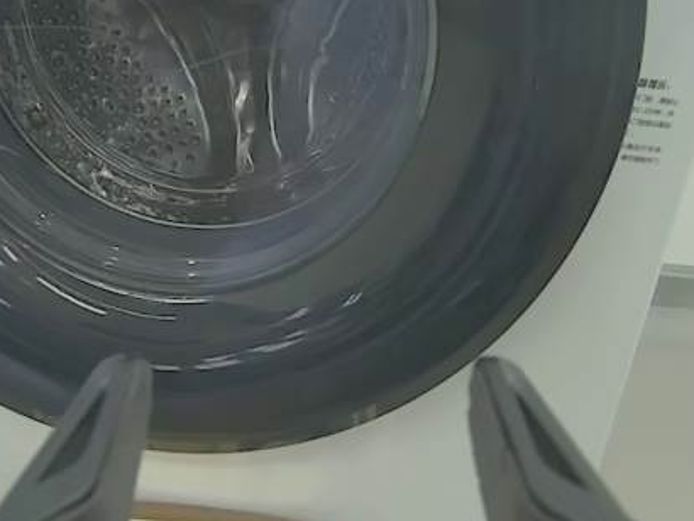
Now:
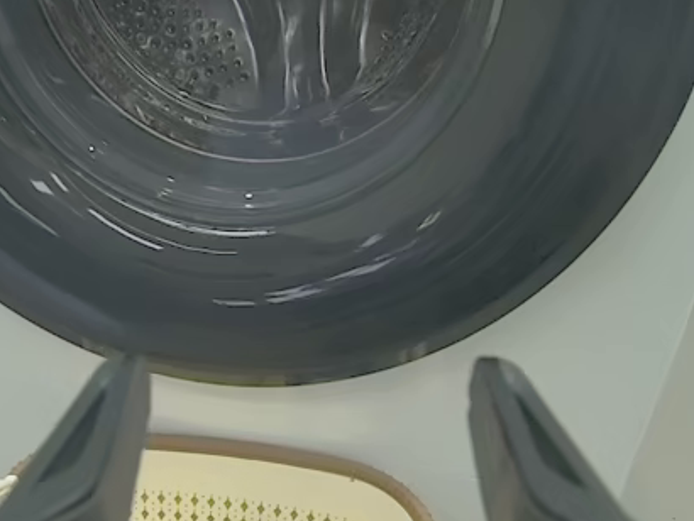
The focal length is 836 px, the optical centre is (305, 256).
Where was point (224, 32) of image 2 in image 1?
[175, 97]
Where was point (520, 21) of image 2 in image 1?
[453, 92]
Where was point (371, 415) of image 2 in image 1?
[323, 477]
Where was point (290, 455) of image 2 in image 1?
[244, 519]
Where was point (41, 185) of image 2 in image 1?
out of view
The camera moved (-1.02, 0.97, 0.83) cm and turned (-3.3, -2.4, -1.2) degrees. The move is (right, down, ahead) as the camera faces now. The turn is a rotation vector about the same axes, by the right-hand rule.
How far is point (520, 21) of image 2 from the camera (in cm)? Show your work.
Same point in image 1: (453, 92)
Lens distortion: small
Without the rotation = (453, 92) rotated by (3.3, 2.4, 1.2) degrees = (496, 43)
Parallax in x = 496 - 520 = -24 px
Pixels from centre = 496 - 305 = 191 px
Depth = (focal length × move right - pixels from centre × move ahead) / parallax = (836 × (-1.02) - 191 × 0.83) / (-24) = (-852.72 - 158.53) / (-24) = -1011.25 / (-24) = 42.1 cm
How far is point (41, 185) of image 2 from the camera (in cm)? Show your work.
Same point in image 1: out of view, so can't triangulate
Depth ≈ 49.3 cm
